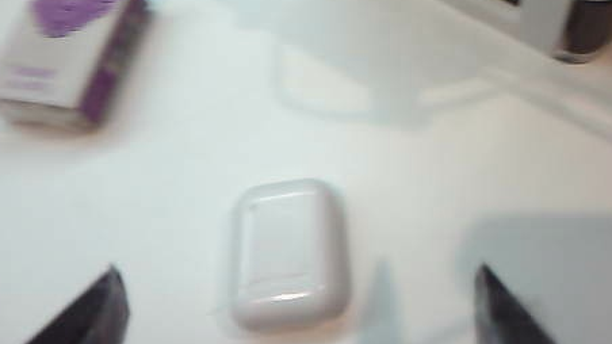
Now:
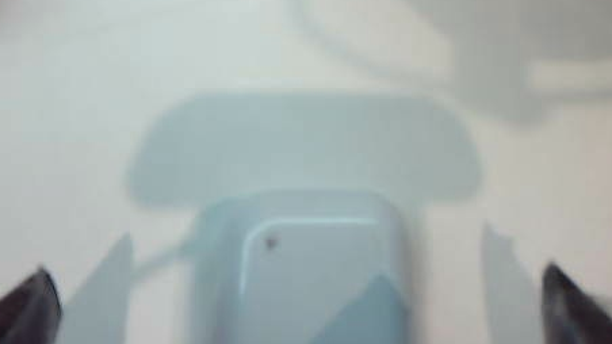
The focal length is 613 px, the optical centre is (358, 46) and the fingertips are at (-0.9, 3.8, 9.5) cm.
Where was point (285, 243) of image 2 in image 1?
[260, 208]
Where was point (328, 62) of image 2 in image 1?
[299, 118]
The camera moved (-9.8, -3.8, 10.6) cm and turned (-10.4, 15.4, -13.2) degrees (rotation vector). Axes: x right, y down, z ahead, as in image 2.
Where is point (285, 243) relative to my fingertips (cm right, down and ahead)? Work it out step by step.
In image 1: (260, 208)
Lens distortion: small
With the camera's turn undone = (260, 208) rotated by (10.4, -15.4, 13.2) degrees = (61, 55)
Parallax in x = 61 - 285 = -224 px
Pixels from centre = 61 - 358 = -297 px
Depth = (focal length × move right - pixels from centre × move ahead) / parallax = (613 × (-9.8) - (-297) × 10.6) / (-224) = (-6007.4 - (-3148.2)) / (-224) = -2859.2 / (-224) = 12.8 cm
Right of the camera = (x - centre x) × depth / focal length = (285 - 358) × 12.8 / 613 = -1.5 cm
Down from the camera = (y - centre y) × depth / focal length = (243 - 46) × 12.8 / 613 = 4.1 cm
From the fingertips = (right, down, depth) - fingertips = (-1.5, 4.1, 12.8) - (-0.9, 3.8, 9.5) = (-0.6, 0.3, 3.3) cm
Would closing now pinch that exact spot? no
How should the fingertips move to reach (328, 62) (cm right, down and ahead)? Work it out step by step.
In image 1: (299, 118)
Lens distortion: small
With the camera's turn undone = (299, 118) rotated by (10.4, -15.4, 13.2) degrees = (122, -29)
Parallax in x = 122 - 328 = -206 px
Pixels from centre = 122 - 358 = -236 px
Depth = (focal length × move right - pixels from centre × move ahead) / parallax = (613 × (-9.8) - (-236) × 10.6) / (-206) = (-6007.4 - (-2501.6)) / (-206) = -3505.8 / (-206) = 17.0 cm
Right of the camera = (x - centre x) × depth / focal length = (328 - 358) × 17.0 / 613 = -0.8 cm
Down from the camera = (y - centre y) × depth / focal length = (62 - 46) × 17.0 / 613 = 0.4 cm
From the fingertips = (right, down, depth) - fingertips = (-0.8, 0.4, 17.0) - (-0.9, 3.8, 9.5) = (0.1, -3.4, 7.5) cm
Would closing now pinch that exact spot? no
